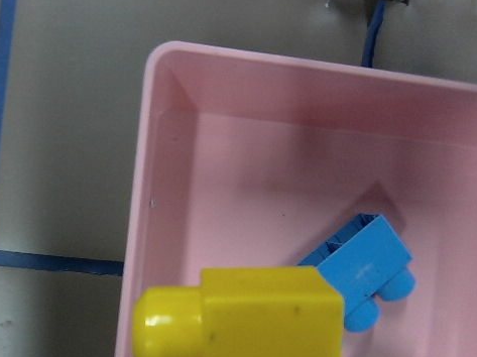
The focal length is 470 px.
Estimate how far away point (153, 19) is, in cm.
31.4
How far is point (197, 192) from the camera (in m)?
0.318
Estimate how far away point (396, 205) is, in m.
0.338
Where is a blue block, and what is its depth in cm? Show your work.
Pixel: (363, 258)
Edge pixels: (335, 233), (386, 300)
Apparent span = sqrt((386 - 335)**2 + (300 - 233)**2) = 84 px
Actual span ~ 5.5 cm
Depth = focal length * actual span / apparent span = 470 * 5.5 / 84 = 30.8 cm
